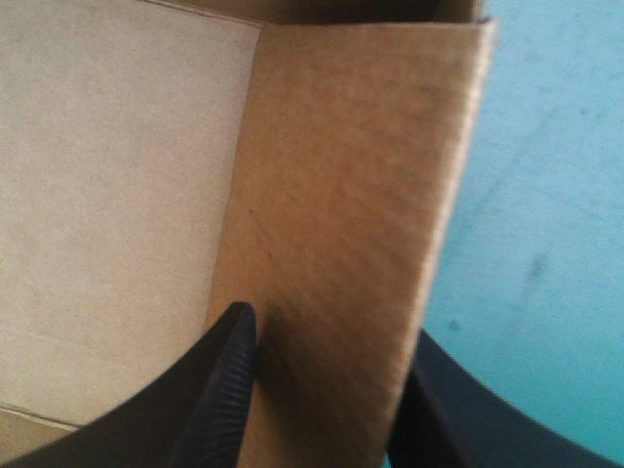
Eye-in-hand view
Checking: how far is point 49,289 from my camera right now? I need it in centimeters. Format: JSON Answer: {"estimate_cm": 19.1}
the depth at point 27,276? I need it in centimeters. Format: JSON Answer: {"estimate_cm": 19.1}
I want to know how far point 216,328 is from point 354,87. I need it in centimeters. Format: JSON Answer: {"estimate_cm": 5.7}
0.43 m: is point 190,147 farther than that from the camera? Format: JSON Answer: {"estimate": false}
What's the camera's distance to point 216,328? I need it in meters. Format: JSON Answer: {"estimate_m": 0.102}
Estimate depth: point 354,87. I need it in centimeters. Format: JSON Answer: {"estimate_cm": 9.7}
